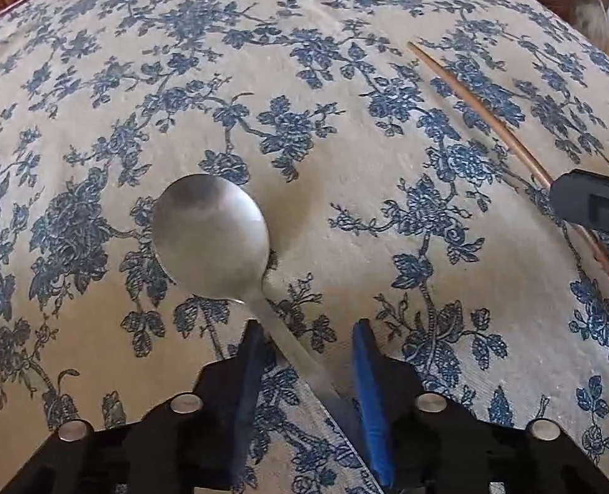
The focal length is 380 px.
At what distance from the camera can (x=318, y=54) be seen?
21.2cm

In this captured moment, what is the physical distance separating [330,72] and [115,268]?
0.508ft

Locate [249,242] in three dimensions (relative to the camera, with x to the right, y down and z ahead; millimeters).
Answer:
(-21, -2, 143)

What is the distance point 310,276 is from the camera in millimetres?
142

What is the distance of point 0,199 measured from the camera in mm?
168

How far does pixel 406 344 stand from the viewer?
0.128 meters

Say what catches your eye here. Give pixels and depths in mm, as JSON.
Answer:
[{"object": "chopstick", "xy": [481, 110], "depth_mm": 182}, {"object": "metal spoon", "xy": [214, 237], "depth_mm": 140}]

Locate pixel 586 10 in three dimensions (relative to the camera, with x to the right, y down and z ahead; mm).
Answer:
(1095, -911, 960)

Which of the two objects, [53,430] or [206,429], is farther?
[53,430]

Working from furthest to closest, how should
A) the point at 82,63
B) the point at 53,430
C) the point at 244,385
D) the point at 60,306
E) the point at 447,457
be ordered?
the point at 82,63, the point at 60,306, the point at 53,430, the point at 244,385, the point at 447,457

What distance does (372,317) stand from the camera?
0.440ft

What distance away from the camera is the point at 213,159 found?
172mm

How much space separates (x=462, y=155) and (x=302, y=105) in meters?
0.085

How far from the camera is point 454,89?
0.194 meters

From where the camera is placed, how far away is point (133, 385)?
0.402ft

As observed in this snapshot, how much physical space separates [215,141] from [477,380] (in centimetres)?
15.6

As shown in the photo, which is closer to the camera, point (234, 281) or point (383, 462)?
point (383, 462)

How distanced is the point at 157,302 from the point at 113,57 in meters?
0.197
